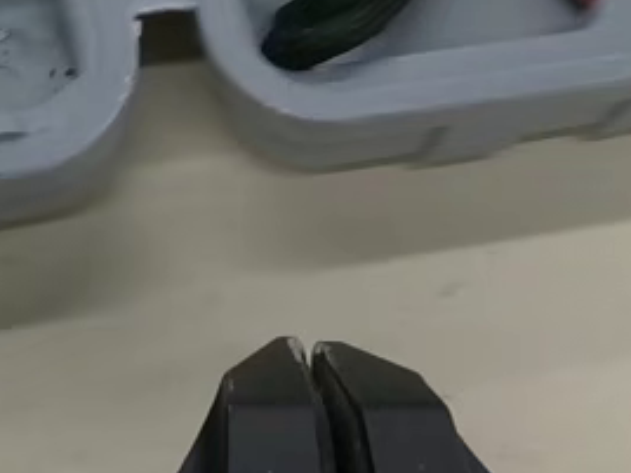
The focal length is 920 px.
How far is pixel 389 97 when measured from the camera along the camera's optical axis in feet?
0.35

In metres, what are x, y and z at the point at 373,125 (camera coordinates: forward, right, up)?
(0.109, 0.006, 0.013)

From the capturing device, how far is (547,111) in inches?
4.59

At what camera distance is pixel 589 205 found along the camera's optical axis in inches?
5.05

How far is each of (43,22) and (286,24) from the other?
0.03 metres

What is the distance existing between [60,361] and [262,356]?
0.03m

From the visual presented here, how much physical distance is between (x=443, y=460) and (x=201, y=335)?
2.02 inches

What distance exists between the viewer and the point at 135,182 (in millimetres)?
122

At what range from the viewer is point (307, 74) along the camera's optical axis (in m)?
0.12

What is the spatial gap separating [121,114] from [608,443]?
0.07 m

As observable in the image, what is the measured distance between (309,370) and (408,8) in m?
0.06

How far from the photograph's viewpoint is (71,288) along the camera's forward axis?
11.5cm

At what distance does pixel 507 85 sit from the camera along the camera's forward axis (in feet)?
0.36

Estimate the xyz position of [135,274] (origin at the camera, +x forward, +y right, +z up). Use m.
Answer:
(0.117, -0.023, -0.005)

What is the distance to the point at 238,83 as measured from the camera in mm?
107

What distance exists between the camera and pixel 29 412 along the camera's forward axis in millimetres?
109

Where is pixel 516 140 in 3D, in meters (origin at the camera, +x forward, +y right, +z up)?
(0.130, 0.027, 0.013)
